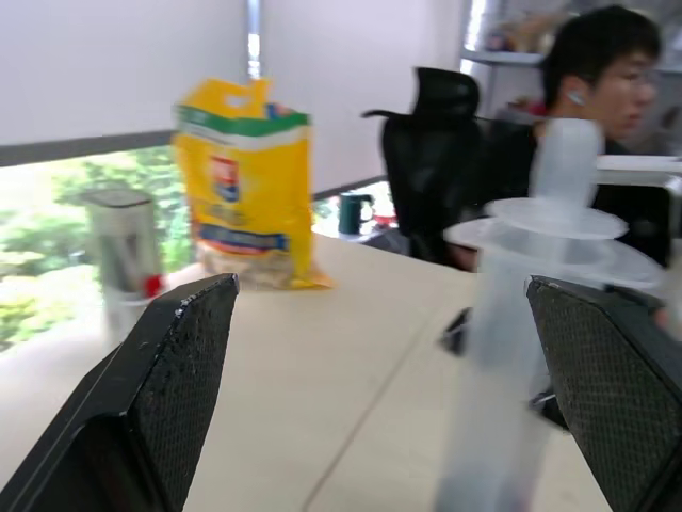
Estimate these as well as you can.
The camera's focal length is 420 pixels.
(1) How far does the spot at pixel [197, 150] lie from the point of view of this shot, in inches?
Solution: 22.8 in.
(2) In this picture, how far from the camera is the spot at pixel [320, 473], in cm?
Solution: I'd say 35.7 cm.
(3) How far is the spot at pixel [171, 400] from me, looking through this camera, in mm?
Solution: 66 mm, roughly.
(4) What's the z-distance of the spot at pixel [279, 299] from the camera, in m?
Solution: That's 0.612 m.
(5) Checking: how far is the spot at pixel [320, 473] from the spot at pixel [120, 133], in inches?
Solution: Straight line: 27.6 in.
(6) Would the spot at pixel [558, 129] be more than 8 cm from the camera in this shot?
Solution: Yes
